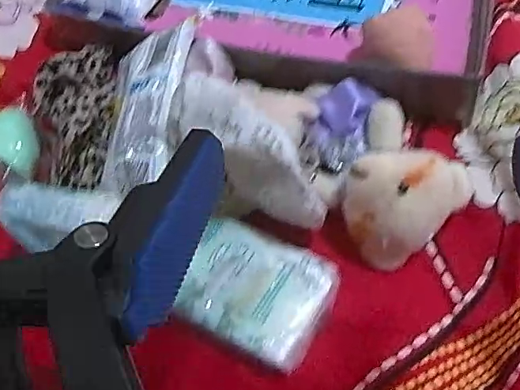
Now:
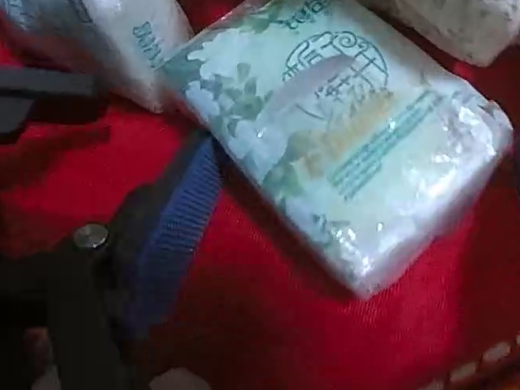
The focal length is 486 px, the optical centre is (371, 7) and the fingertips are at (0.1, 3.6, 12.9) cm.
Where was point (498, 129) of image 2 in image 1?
[328, 273]
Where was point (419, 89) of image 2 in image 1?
[281, 264]
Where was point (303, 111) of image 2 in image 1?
[225, 289]
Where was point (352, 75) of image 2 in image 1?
[244, 264]
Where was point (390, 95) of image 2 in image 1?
[266, 270]
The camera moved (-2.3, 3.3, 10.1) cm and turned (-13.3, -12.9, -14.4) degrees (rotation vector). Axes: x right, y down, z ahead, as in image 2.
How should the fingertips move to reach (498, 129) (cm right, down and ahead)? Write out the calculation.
In image 1: (328, 273)
Lens distortion: too large to triangulate
Estimated depth ≈ 11.2 cm
Right of the camera ≈ 3.1 cm
Down from the camera ≈ 2.9 cm
Offset = (right, down, depth) − fingertips = (3.1, 2.9, 11.2) − (0.1, 3.6, 12.9) = (3.0, -0.7, -1.7) cm
Would the fingertips close on that exact spot? maybe
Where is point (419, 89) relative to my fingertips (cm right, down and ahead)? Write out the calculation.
In image 1: (281, 264)
Lens distortion: too large to triangulate
Estimated depth ≈ 11.4 cm
Right of the camera = (x − centre x) × depth ÷ focal length = (419 − 371) × 11.4 ÷ 486 = 1.1 cm
Down from the camera = (y − centre y) × depth ÷ focal length = (89 − 7) × 11.4 ÷ 486 = 1.9 cm
Offset = (right, down, depth) − fingertips = (1.1, 1.9, 11.4) − (0.1, 3.6, 12.9) = (1.0, -1.7, -1.5) cm
Would the fingertips close on that exact spot? no
